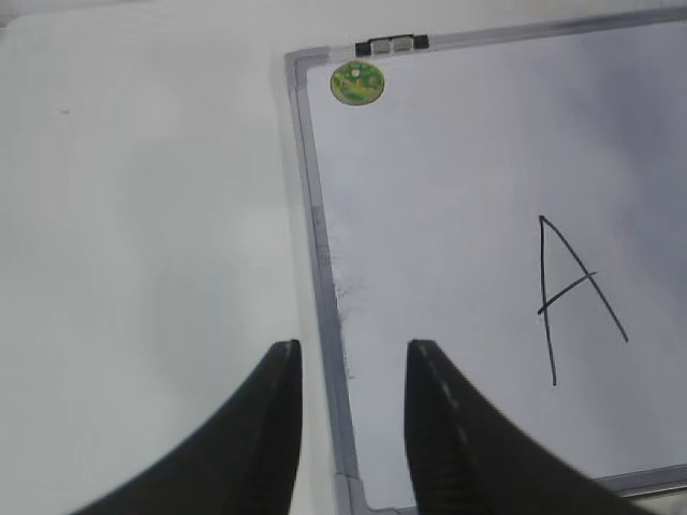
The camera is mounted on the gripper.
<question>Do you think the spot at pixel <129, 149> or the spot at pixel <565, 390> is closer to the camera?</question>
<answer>Going with the spot at pixel <565, 390>.</answer>
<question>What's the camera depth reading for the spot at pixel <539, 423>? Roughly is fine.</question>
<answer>The camera is 40cm from the spot at pixel <539, 423>.</answer>
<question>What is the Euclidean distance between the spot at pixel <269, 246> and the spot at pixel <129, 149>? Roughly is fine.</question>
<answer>Around 17cm.</answer>
